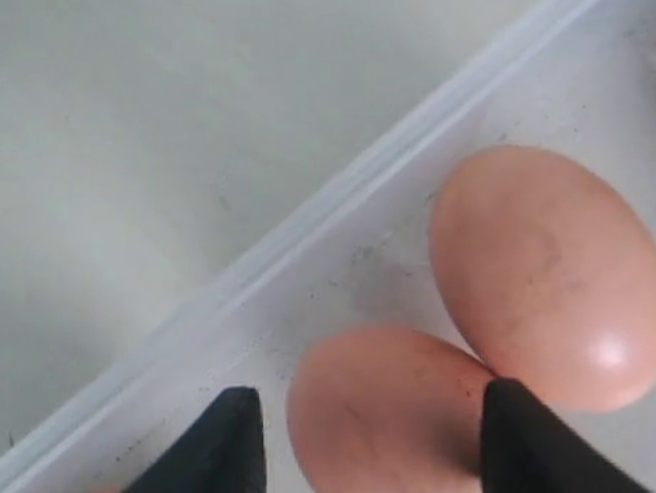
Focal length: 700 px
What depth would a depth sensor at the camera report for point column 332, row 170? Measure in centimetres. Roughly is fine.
18
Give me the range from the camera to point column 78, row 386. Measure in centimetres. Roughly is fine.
19
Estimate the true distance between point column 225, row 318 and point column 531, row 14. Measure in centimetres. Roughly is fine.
11
